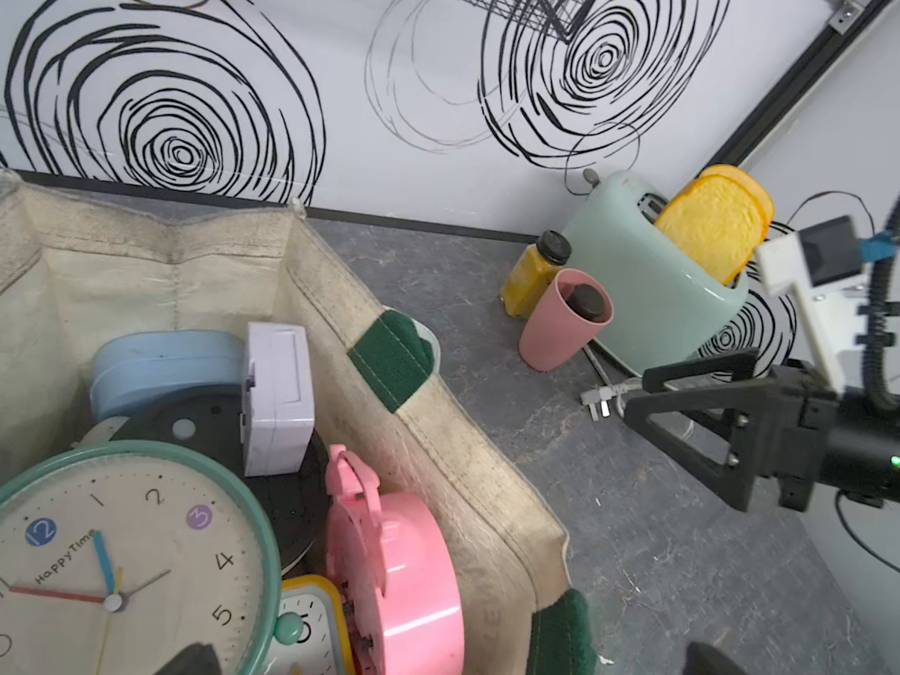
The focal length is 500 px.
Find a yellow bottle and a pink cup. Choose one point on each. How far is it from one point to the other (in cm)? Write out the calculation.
Yellow bottle: pixel (532, 275), depth ≈ 60.8 cm
Pink cup: pixel (562, 322), depth ≈ 55.4 cm
Offset across the image ≈ 6.4 cm
Depth offset = 60.8 - 55.4 = 5.4 cm
Total distance = sqrt(offset across the image^2 + depth offset^2) = sqrt(6.4^2 + 5.4^2) = 8.4 cm
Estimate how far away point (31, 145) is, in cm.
48.7
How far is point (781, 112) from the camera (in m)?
0.73
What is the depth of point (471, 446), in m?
0.25
